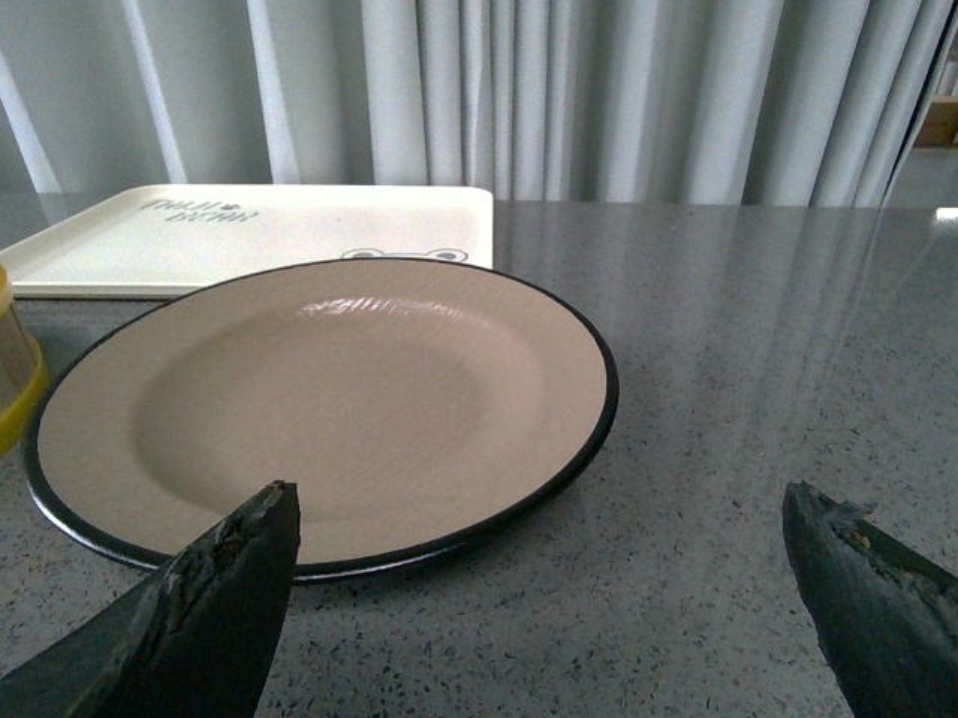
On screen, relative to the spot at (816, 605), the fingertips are higher.
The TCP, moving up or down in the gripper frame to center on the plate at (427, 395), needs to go 0.088 metres down.
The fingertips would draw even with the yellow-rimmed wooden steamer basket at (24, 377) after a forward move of 0.175 metres.
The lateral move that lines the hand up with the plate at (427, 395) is 0.034 metres left.
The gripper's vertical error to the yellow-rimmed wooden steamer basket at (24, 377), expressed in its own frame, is 0.082 metres down.
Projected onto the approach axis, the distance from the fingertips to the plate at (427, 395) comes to 0.169 metres.
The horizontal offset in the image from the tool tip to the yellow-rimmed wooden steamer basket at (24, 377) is 0.235 metres left.
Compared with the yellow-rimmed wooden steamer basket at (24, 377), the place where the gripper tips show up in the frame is lower.
